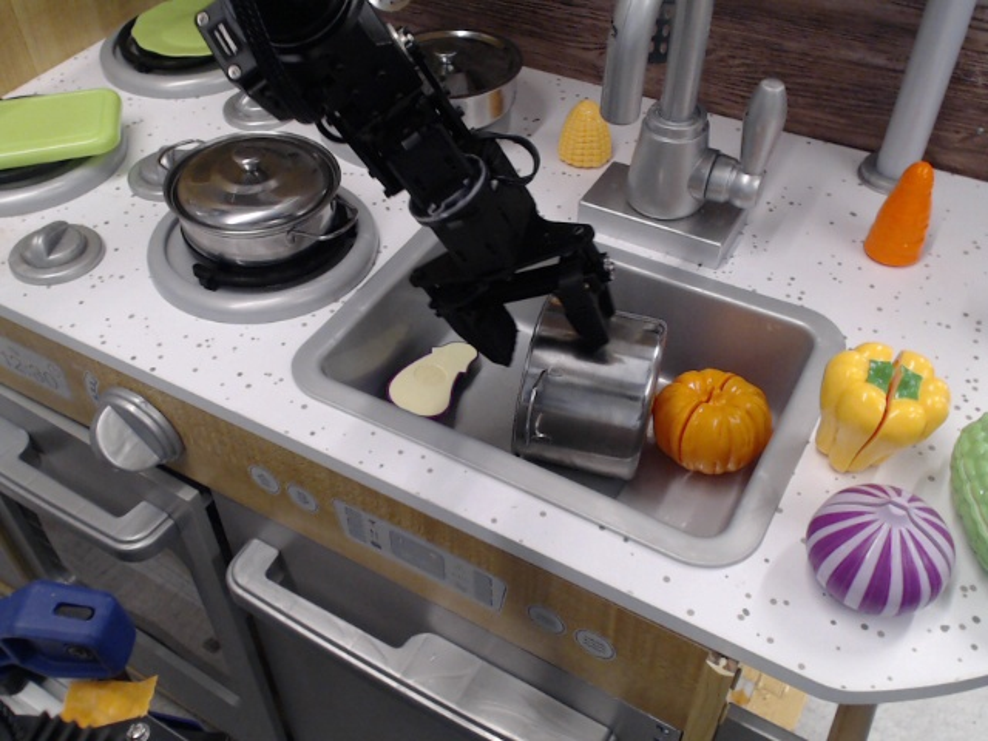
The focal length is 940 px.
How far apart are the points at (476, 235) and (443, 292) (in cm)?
5.5
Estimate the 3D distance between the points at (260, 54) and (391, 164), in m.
0.095
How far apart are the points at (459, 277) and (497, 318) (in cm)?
5.1
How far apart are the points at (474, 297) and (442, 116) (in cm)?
9.8
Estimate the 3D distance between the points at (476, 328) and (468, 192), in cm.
8.8
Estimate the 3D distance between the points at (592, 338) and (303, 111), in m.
0.183
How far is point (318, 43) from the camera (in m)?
0.301
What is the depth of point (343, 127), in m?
0.379
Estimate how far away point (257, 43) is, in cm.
30.6
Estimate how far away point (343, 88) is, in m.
0.348
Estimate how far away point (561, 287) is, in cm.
43.6
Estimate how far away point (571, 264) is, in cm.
43.4
